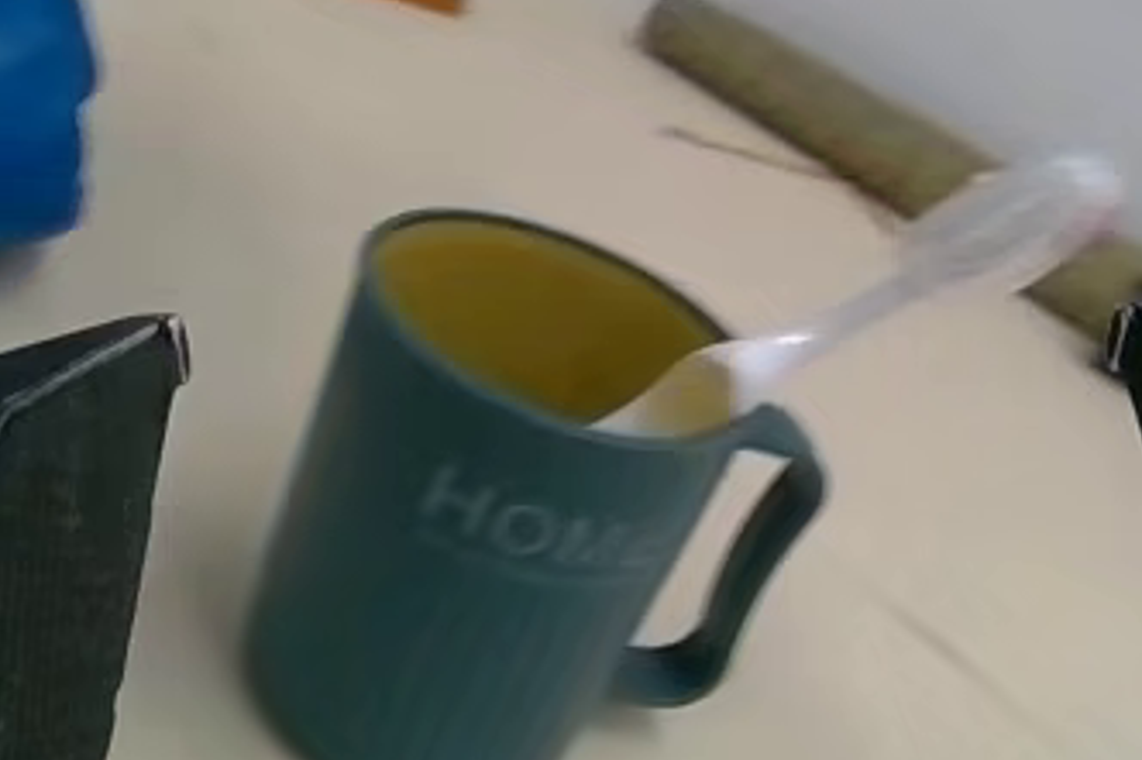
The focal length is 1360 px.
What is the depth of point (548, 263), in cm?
27.4
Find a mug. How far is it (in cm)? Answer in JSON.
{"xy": [469, 551], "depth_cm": 22.1}
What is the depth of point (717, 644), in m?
0.27
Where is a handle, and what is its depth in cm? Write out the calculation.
Location: (662, 679)
Edge pixels: (659, 707), (799, 427)
Size in pixels = sqrt((799 - 659)**2 + (707 - 427)**2) = 313 px
Real size ~ 6.3 cm
Depth = focal length * real size / size in pixels = 1360 * 6.3 / 313 = 27.4 cm
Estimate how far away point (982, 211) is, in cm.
20.2
